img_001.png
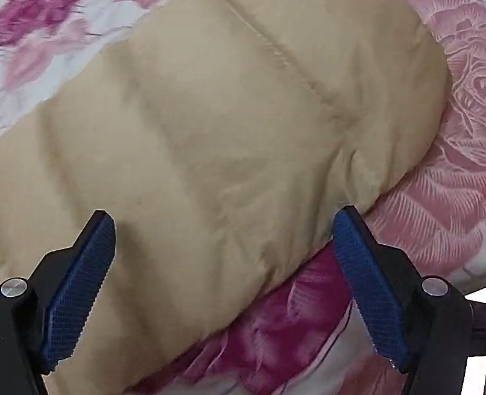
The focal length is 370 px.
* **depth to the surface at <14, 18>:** 210 mm
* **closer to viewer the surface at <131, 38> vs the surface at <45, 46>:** The surface at <131, 38>
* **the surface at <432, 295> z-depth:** 74 mm
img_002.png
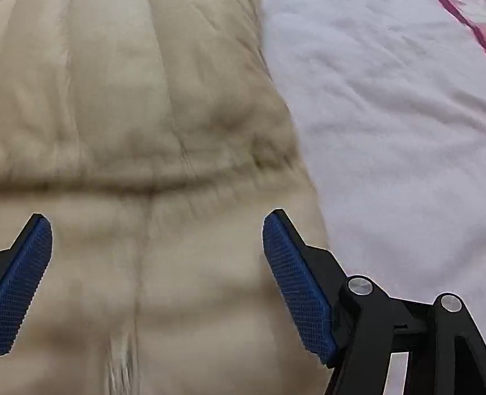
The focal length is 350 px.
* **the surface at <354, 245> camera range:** 166 mm
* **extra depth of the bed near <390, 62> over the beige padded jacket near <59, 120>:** 66 mm
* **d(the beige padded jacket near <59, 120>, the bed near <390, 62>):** 209 mm
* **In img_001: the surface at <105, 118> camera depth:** 141 mm
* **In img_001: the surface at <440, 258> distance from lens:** 123 mm
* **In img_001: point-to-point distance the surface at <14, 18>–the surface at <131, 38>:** 149 mm
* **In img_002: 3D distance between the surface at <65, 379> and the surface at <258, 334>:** 84 mm
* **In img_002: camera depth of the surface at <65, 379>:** 123 mm
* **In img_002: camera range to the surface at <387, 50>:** 216 mm
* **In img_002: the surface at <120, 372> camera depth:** 130 mm
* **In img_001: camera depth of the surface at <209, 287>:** 123 mm
